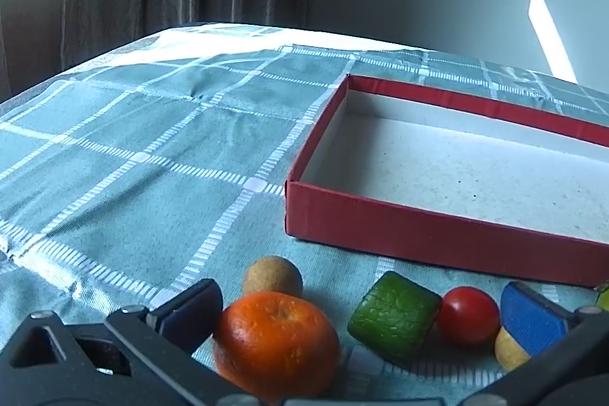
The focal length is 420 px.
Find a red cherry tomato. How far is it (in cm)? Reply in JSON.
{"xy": [467, 315], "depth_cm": 16.2}
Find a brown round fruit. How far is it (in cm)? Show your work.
Location: (273, 275)
Opposite edges: (244, 275), (301, 276)
Apparent size = sqrt((301 - 244)^2 + (276 - 275)^2) = 57 px
Actual size ≈ 2.3 cm
Depth = focal length * actual size / apparent size = 420 * 2.3 / 57 = 16.9 cm
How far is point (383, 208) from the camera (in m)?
0.19
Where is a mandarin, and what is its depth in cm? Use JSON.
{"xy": [277, 342], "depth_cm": 12.0}
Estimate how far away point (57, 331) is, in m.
0.07
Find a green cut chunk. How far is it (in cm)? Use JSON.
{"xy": [394, 323], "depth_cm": 14.9}
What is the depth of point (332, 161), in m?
0.28
